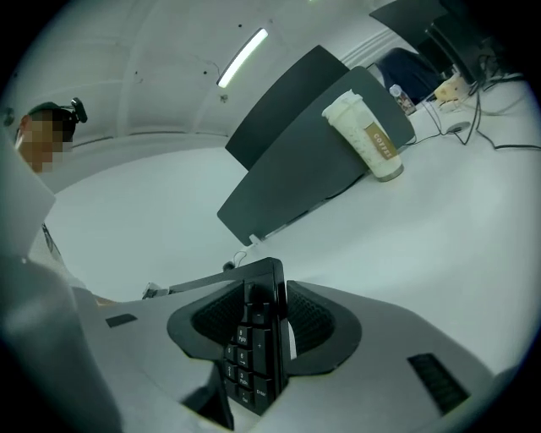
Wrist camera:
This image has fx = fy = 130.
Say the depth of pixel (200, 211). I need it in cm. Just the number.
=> 151.1
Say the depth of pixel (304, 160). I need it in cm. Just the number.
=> 35.1
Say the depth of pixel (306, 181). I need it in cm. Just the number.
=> 38.2
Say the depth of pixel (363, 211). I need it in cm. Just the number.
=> 20.6
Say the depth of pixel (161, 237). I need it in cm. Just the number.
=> 106.0
